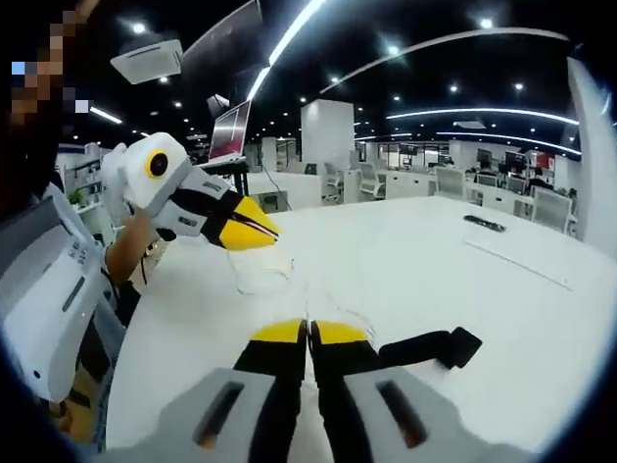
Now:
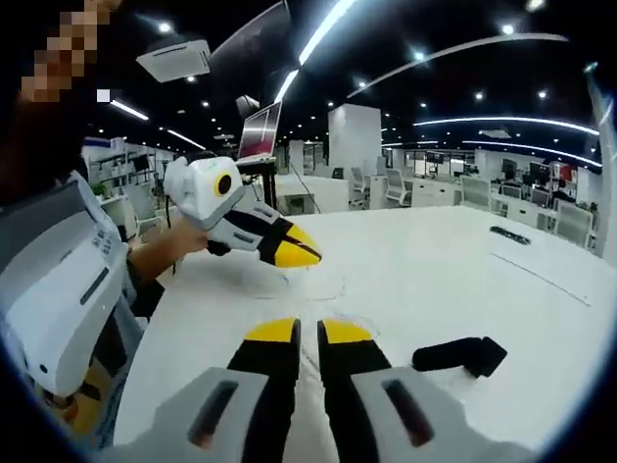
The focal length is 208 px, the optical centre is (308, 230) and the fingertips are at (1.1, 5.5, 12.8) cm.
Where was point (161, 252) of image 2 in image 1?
[125, 249]
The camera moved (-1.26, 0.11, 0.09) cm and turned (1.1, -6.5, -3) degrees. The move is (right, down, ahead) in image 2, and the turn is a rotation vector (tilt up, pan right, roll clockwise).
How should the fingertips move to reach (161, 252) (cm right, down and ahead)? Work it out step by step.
In image 1: (125, 249)
Lens distortion: too large to triangulate
Depth by eye ≈ 25.0 cm
Right of the camera ≈ -21.9 cm
Down from the camera ≈ 3.2 cm
From the fingertips = (right, down, depth) − fingertips = (-21.9, 3.2, 25.0) − (1.1, 5.5, 12.8) = (-23.0, -2.3, 12.2) cm
Is that point where the fingertips would close? no
